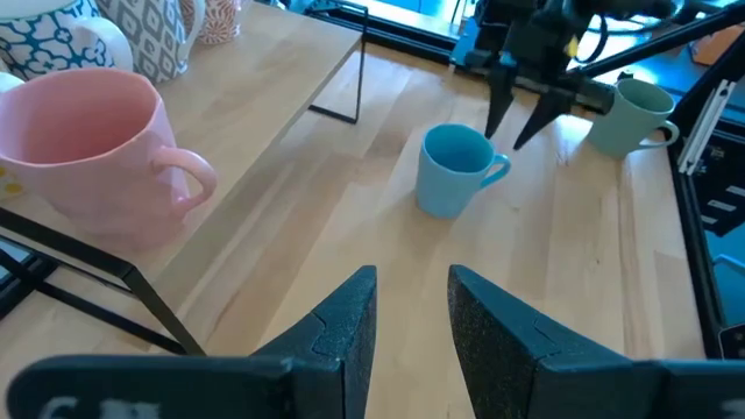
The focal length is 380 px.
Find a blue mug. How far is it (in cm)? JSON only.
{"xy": [459, 156], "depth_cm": 50.1}
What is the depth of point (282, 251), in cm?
45.2
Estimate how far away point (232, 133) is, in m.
0.355
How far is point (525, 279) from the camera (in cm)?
46.6
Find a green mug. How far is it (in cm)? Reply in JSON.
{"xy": [643, 108], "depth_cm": 60.4}
